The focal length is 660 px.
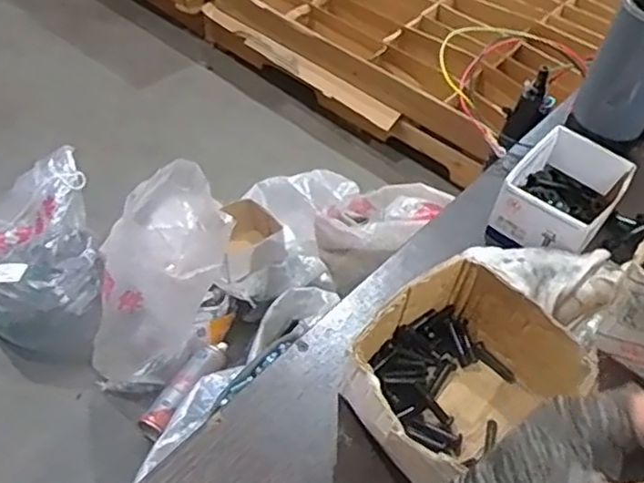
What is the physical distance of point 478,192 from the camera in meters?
0.653

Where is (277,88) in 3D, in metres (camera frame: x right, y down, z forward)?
(-0.119, -0.409, 1.770)

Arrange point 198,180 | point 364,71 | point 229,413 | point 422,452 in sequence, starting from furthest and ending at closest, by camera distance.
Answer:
point 364,71 > point 198,180 > point 229,413 > point 422,452

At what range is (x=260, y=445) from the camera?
47.3 cm

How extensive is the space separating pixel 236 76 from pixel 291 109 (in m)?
0.184

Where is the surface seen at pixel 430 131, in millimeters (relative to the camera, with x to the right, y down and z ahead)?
(267, -271, 1616)

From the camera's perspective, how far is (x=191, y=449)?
0.466m

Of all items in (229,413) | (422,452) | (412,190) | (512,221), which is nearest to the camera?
(422,452)

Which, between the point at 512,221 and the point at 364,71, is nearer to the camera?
the point at 512,221

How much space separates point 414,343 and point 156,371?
2.441 feet

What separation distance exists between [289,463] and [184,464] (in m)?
0.072

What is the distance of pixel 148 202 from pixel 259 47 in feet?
2.430

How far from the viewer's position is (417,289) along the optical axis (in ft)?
1.602

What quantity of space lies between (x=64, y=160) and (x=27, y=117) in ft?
1.181

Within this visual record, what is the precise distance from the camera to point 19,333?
1160 mm

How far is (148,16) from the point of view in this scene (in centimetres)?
189.6

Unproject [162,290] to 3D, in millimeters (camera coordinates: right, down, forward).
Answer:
(-267, 82, 1115)

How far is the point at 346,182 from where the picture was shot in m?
1.356

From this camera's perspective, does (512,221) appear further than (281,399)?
Yes

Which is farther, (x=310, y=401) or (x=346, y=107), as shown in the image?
(x=346, y=107)

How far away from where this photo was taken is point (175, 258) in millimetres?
1055

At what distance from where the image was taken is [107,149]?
5.306ft

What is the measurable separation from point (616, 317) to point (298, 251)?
93.9 centimetres
